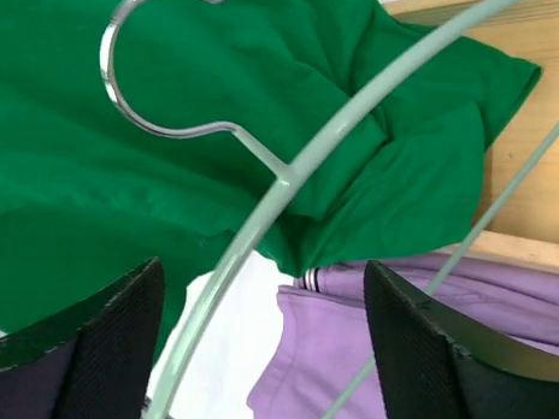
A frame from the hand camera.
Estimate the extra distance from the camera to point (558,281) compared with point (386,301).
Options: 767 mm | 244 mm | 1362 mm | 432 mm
244 mm
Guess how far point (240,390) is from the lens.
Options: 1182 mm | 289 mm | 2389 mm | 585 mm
585 mm
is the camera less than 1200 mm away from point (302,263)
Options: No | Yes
Yes
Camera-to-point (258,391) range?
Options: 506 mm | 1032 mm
506 mm
